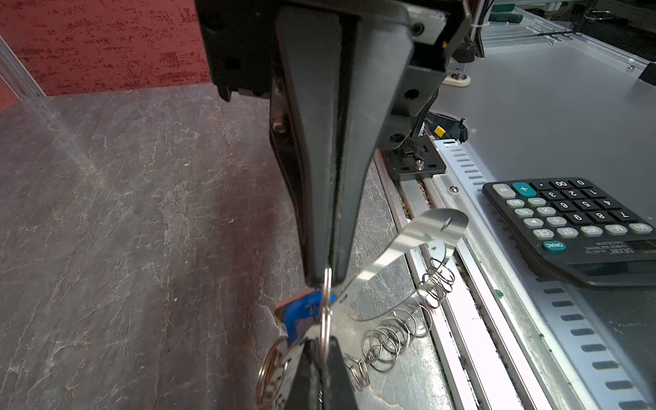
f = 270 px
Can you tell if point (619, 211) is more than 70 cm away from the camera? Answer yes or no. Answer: No.
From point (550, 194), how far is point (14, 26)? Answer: About 96.3 cm.
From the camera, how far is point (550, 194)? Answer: About 28.9 cm.
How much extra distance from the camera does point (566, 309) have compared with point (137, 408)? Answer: Close to 3.8 cm.
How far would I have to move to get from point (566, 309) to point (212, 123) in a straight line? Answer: 50.8 cm
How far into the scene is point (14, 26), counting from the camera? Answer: Estimated at 52.3 cm.
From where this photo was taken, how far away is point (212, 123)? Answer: Roughly 45.9 cm.
